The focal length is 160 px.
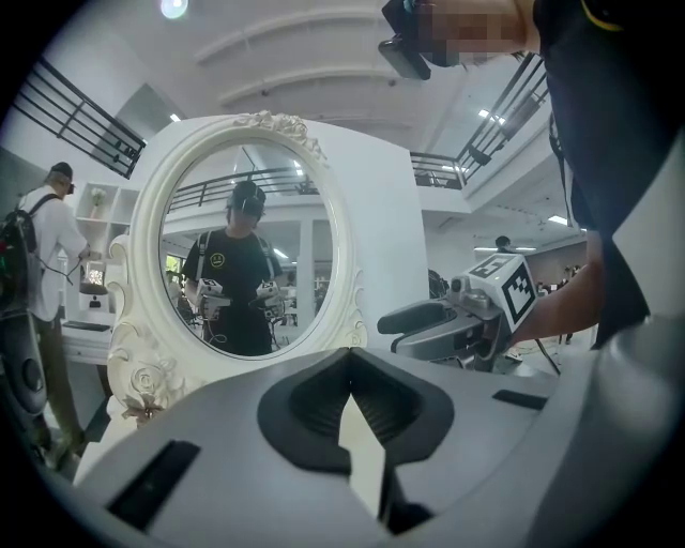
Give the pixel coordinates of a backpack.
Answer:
(16, 259)

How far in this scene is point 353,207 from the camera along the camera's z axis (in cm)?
90.1

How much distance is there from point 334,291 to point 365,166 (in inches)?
36.05

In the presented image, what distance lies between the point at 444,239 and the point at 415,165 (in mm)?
2074

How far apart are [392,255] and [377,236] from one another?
0.457 ft

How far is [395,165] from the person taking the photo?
1006 mm

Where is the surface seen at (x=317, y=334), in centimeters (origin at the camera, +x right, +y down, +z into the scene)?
(-7.6, 17.7, 43.1)

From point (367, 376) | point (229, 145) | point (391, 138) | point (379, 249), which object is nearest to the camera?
point (367, 376)

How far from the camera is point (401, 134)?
3.440m

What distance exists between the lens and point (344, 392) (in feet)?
0.303

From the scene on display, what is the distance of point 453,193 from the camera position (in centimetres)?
296.2

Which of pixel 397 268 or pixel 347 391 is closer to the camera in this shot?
pixel 347 391

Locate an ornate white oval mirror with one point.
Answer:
[252,257]

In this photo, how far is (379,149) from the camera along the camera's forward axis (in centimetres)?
101.9

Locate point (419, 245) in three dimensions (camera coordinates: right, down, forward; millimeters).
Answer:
(462, -160, 944)

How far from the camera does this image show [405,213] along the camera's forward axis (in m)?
0.955

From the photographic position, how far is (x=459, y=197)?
295.7 centimetres

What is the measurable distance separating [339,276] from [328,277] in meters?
0.040
